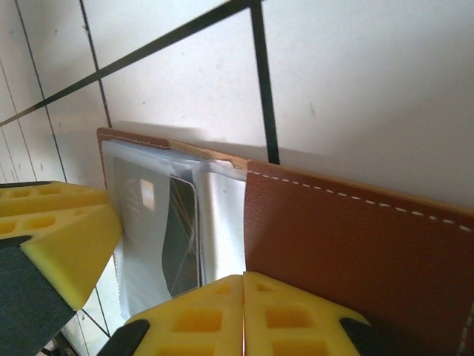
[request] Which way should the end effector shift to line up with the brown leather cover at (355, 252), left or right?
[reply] right
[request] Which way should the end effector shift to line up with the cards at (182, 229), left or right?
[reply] left
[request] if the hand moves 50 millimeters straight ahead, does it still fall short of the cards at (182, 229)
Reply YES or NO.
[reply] NO.
